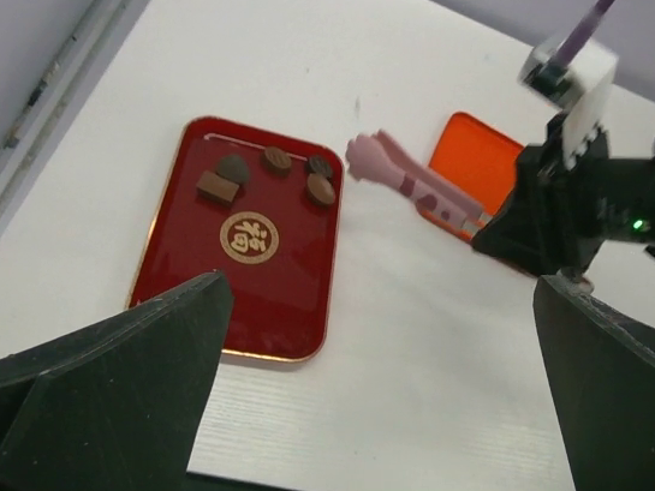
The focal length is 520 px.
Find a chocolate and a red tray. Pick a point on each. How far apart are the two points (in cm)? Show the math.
Chocolate: pixel (218, 189), depth ≈ 50.0 cm
Red tray: pixel (281, 276), depth ≈ 49.9 cm
Gap across the image ≈ 10.4 cm
Depth gap = 50.0 − 49.9 = 0.1 cm
Straight-line distance = √(gap across the image² + depth gap²) = √(10.4² + 0.1²) = 10.4 cm
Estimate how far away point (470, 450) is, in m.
0.491
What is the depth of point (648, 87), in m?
0.925
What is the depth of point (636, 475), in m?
0.086
